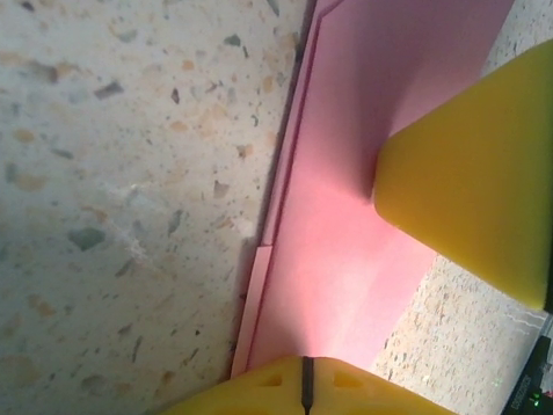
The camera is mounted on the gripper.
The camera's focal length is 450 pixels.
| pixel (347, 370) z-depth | 8.1 centimetres |
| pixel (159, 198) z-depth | 6.2 centimetres |
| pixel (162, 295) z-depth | 6.6 centimetres |
